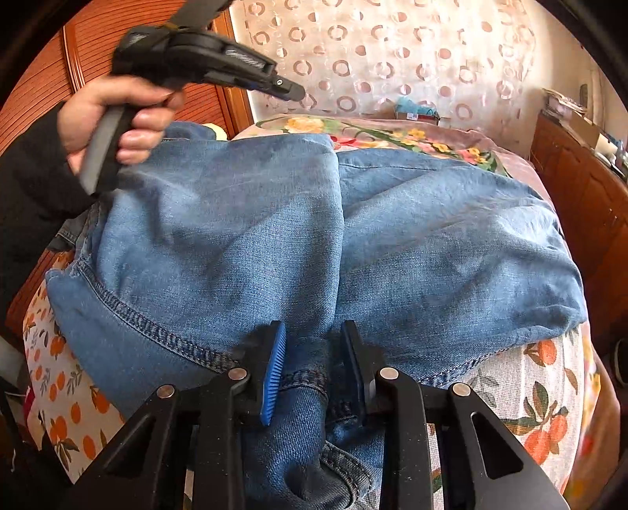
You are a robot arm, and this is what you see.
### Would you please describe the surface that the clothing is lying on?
It is lying on a surface covered with a light cloth printed with orange fruit, leaves and flowers.

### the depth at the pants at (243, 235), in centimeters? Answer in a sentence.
From the viewpoint of this photo, the pants at (243, 235) is 14.9 centimeters away.

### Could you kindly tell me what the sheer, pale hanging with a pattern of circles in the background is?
A curtain

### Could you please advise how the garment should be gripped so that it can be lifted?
Pinch a fold of fabric firmly

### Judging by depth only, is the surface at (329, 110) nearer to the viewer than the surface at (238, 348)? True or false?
false

